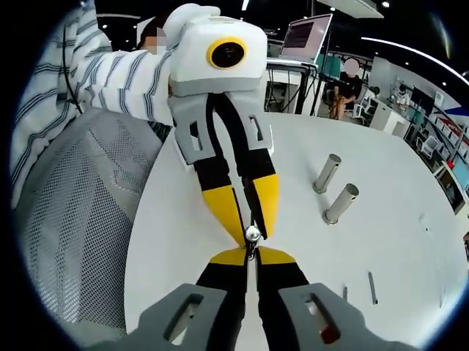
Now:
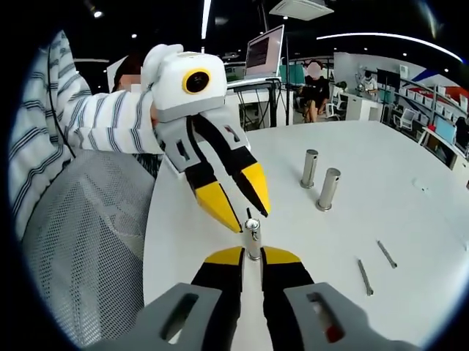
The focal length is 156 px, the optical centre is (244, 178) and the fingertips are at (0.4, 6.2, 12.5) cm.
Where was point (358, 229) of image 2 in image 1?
[356, 254]
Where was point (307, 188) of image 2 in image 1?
[318, 193]
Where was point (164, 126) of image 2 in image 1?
[179, 101]
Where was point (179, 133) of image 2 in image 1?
[196, 112]
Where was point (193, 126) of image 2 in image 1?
[214, 106]
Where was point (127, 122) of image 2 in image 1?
[142, 86]
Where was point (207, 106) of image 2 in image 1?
[234, 86]
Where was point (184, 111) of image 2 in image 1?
[205, 87]
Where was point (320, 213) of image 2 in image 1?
[325, 226]
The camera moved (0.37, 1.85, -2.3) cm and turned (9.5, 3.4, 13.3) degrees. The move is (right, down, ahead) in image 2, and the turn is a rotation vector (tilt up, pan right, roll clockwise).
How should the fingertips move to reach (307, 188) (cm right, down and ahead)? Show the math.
Same point in image 1: (318, 193)
Lens distortion: small
Without the rotation = (318, 193) rotated by (-9.5, -3.4, -13.3) degrees = (313, 202)
Disparity in y = 202 - 188 = 14 px
Pixels from centre = 202 - 178 = 24 px
Depth = (focal length · move down - pixels from centre · move ahead) / disparity = (156 · 1.85 - 24 · (-2.3)) / 14 = (288.6 - (-55.2)) / 14 = 343.8 / 14 = 24.6 cm
Right of the camera ≈ 10.5 cm
Down from the camera ≈ 1.6 cm
Offset = (right, down, depth) - fingertips = (10.5, 1.6, 24.6) - (0.4, 6.2, 12.5) = (10.1, -4.6, 12.1) cm
If I closed now, would that point be between the fingertips? no
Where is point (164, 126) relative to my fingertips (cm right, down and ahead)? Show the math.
Same point in image 1: (179, 101)
Lens distortion: too large to triangulate
Estimated depth ≈ 13.5 cm
Right of the camera ≈ -8.1 cm
Down from the camera ≈ -5.2 cm
Offset = (right, down, depth) - fingertips = (-8.1, -5.2, 13.5) - (0.4, 6.2, 12.5) = (-8.5, -11.4, 1.0) cm
If I closed now, would that point be between the fingertips? no
